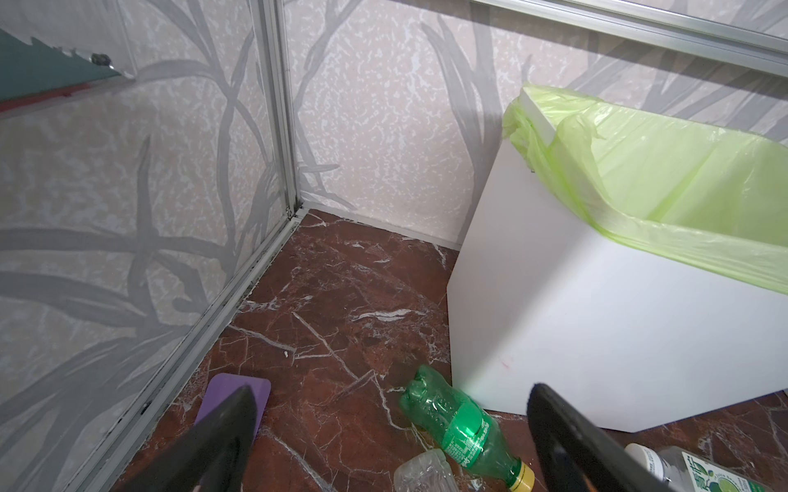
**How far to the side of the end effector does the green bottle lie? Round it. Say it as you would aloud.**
right five centimetres

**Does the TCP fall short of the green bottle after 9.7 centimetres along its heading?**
yes

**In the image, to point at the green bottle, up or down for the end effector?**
down

